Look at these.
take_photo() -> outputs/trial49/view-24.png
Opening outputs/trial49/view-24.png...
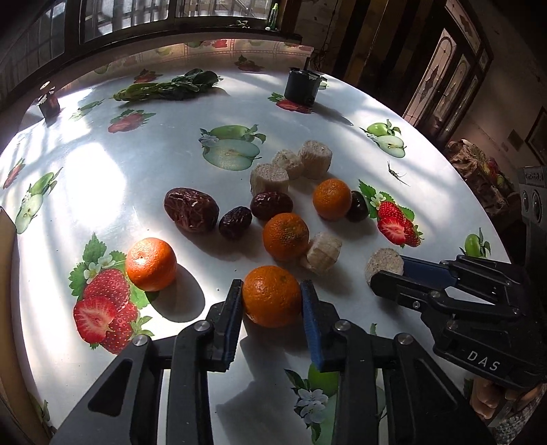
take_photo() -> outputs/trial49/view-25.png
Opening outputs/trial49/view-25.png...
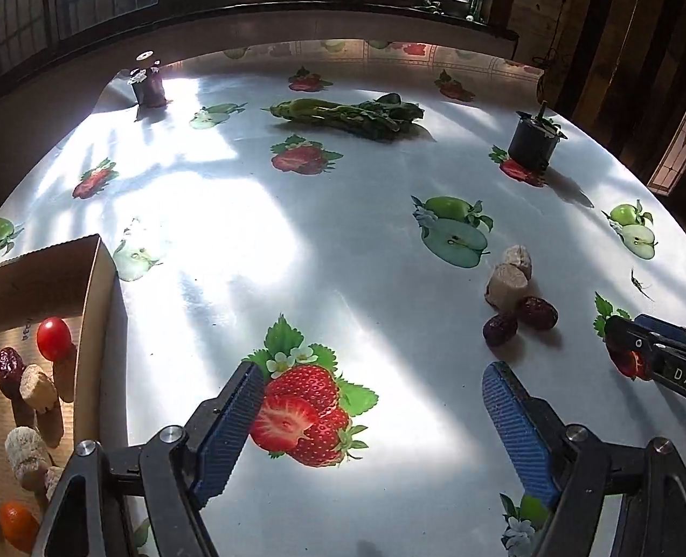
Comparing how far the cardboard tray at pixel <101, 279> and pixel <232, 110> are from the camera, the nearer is the cardboard tray at pixel <101, 279>.
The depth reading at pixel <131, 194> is 11.4 in.
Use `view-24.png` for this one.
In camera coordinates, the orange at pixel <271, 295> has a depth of 4.0 in.
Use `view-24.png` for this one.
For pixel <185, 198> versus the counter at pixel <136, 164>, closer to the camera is pixel <185, 198>.
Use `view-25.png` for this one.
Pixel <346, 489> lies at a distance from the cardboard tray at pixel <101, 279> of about 8.3 in.
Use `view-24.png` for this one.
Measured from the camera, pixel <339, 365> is 2.5 in away.
